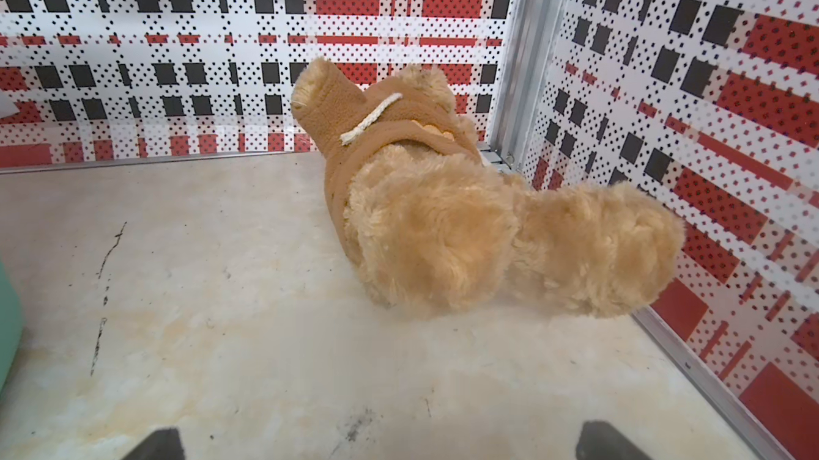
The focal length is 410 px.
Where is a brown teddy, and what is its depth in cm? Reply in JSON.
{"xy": [452, 222], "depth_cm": 16.2}
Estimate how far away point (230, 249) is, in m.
0.322
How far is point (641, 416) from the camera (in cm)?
23.2
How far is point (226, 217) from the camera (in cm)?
35.6
